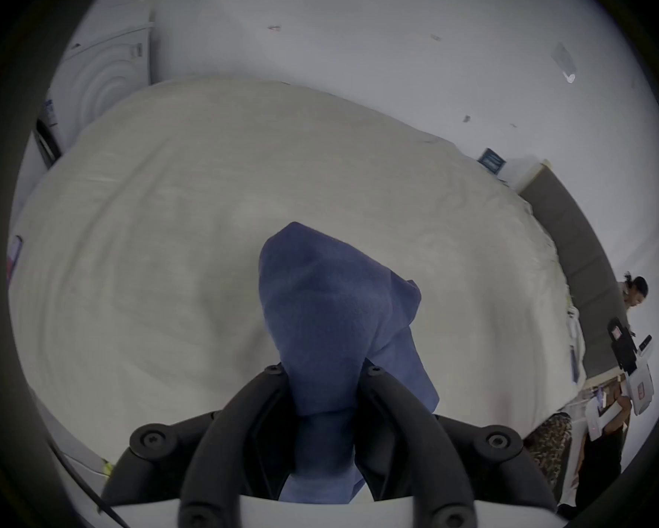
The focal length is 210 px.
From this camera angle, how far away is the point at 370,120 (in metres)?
0.619

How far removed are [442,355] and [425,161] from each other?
0.560 metres

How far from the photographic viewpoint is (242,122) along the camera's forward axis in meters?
0.384

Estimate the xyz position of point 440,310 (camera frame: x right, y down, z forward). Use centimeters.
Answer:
(16.7, 7.0, 28.7)

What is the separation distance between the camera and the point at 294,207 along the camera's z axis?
29.4 centimetres

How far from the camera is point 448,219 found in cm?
41.5

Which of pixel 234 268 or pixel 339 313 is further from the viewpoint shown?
pixel 234 268

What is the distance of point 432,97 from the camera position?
0.700 metres

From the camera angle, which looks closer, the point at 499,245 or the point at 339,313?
the point at 339,313

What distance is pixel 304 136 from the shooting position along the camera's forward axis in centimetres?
40.8

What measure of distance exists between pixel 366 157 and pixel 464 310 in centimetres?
37.6

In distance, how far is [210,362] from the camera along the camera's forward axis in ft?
0.560

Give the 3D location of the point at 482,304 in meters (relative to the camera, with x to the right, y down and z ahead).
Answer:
(0.292, 0.076, 0.329)

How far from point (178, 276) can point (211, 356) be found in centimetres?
9.7

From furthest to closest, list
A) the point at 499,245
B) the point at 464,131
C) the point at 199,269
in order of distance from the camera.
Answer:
the point at 464,131 > the point at 499,245 > the point at 199,269

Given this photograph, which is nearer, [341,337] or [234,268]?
[341,337]

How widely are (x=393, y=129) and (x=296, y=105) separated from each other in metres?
0.349

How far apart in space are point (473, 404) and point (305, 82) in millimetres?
1177

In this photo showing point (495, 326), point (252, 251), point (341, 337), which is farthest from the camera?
point (495, 326)

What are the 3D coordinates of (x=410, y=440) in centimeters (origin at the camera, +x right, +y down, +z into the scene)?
(2.4, 5.2, 4.5)

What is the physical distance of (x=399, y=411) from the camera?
0.196ft

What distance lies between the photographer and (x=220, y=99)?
1.426 feet

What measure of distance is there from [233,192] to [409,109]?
3.117 feet
